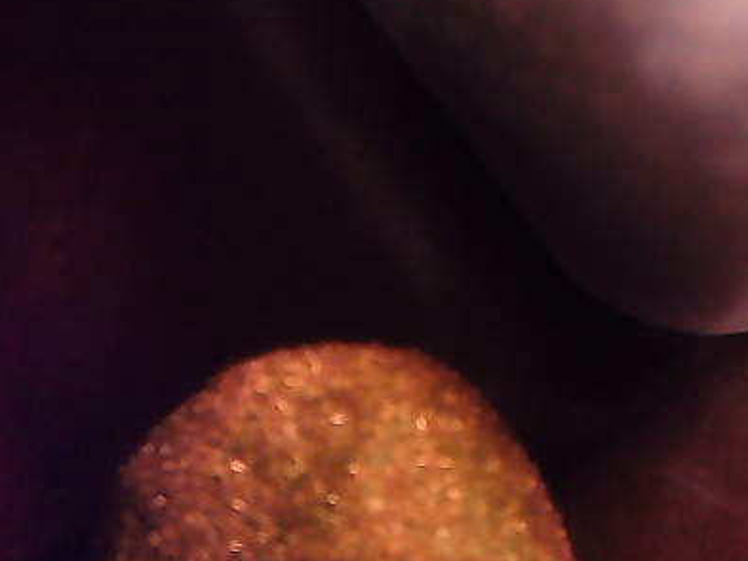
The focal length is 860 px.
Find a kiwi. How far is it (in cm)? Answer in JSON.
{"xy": [334, 529], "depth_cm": 7.7}
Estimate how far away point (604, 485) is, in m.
0.135
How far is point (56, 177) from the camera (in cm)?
14.9
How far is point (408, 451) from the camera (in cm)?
8.3
